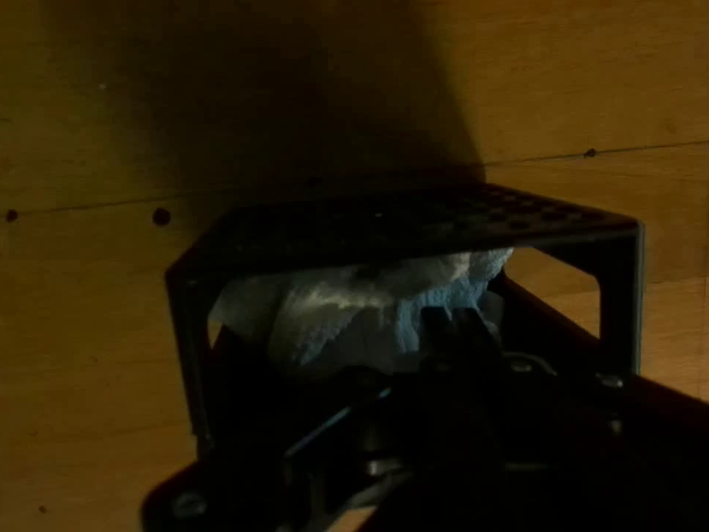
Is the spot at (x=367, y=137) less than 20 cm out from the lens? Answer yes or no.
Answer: No
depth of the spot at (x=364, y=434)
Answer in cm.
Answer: Around 11.9 cm
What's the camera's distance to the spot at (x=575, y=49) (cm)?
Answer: Around 27.1 cm
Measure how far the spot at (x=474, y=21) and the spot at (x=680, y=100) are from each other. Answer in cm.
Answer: Around 11.8 cm
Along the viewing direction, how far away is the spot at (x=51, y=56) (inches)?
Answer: Around 9.8 in
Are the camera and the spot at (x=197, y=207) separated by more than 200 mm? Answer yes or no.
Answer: Yes
